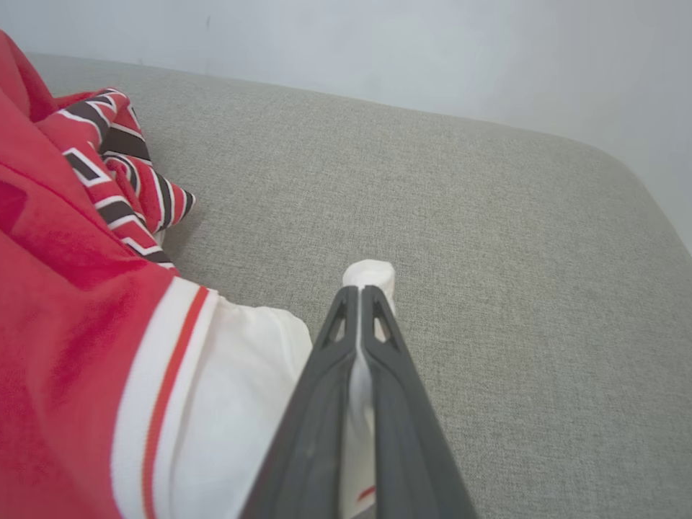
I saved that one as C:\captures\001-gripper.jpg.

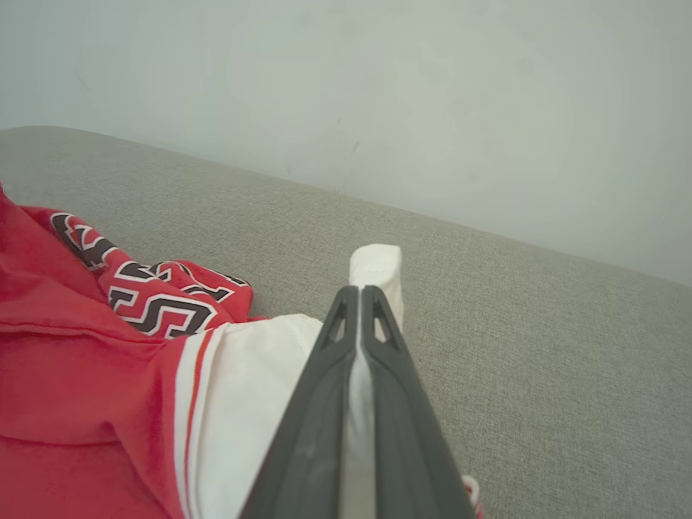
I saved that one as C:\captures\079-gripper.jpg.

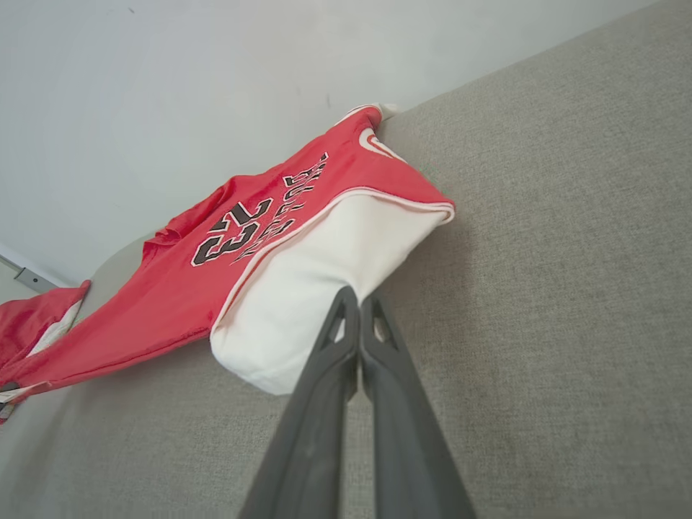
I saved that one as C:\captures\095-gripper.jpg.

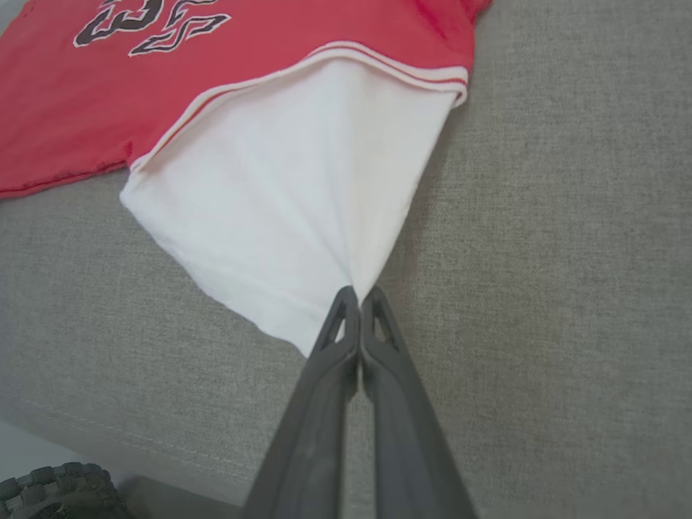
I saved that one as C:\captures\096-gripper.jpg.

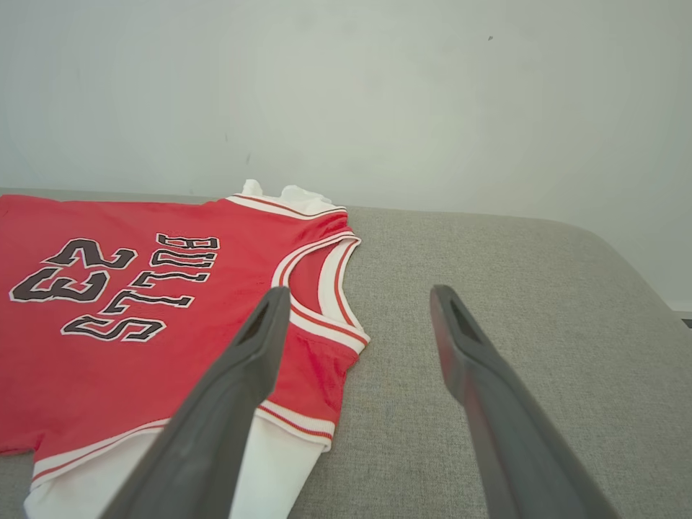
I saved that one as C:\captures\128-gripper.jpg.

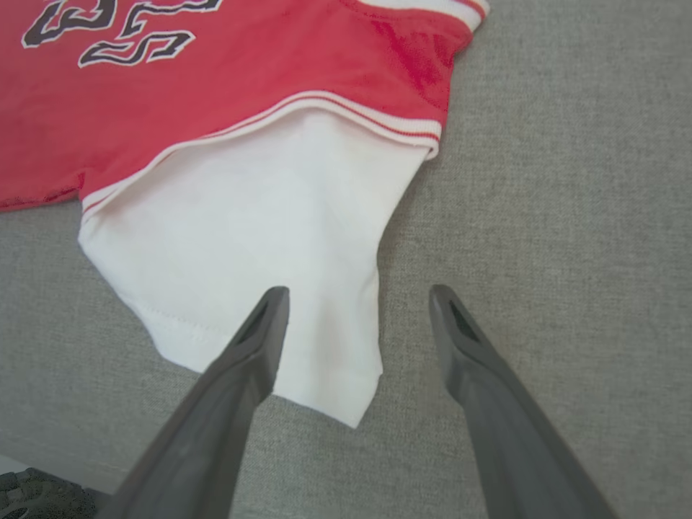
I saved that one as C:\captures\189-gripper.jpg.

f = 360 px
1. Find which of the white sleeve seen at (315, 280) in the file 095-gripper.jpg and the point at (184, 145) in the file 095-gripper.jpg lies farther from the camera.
That would be the point at (184, 145) in the file 095-gripper.jpg.
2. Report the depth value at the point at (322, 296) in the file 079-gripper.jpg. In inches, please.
I'd estimate 10.0 inches.
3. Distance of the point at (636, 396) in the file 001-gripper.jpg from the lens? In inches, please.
It's about 6.6 inches away.
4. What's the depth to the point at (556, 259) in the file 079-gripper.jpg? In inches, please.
Roughly 13.1 inches from the viewpoint.
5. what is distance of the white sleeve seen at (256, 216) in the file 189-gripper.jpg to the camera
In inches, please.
Its depth is about 5.6 inches.
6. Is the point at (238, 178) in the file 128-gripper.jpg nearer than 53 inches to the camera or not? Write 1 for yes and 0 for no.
1
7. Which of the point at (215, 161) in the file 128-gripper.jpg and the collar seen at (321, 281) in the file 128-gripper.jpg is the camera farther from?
The point at (215, 161) in the file 128-gripper.jpg is further.
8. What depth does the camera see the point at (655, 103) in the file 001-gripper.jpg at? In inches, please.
Approximately 17.6 inches.
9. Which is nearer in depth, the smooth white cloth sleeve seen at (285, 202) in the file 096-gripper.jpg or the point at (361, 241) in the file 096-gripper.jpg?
The point at (361, 241) in the file 096-gripper.jpg sits closer.
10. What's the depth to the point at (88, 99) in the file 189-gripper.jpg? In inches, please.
Its depth is about 7.7 inches.
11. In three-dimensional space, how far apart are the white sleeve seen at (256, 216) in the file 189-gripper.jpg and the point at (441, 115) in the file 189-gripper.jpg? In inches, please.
approx 3.2 inches
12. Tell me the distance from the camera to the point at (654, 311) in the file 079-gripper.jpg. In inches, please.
About 10.9 inches.
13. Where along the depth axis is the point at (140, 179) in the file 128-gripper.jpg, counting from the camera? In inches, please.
Close to 25.8 inches.
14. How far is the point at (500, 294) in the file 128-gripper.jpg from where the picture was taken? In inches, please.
12.2 inches or so.
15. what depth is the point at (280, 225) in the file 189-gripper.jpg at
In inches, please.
I'd say 5.4 inches.
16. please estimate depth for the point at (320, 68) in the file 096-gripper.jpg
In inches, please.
About 5.5 inches from the camera.
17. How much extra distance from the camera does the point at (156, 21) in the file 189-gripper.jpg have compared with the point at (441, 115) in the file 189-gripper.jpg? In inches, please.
About 2.6 inches further away.
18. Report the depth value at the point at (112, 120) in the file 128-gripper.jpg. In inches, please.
Its depth is about 23.6 inches.
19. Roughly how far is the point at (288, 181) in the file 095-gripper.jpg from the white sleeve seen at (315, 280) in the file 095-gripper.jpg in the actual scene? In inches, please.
Around 9.6 inches, point to point.
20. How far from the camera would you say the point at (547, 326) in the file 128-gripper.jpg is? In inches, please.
About 11.0 inches from the camera.
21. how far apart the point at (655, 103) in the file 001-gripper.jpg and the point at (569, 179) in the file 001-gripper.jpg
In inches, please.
12.3 inches or so.
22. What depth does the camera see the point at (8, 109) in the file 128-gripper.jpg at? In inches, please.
Estimated at 23.9 inches.
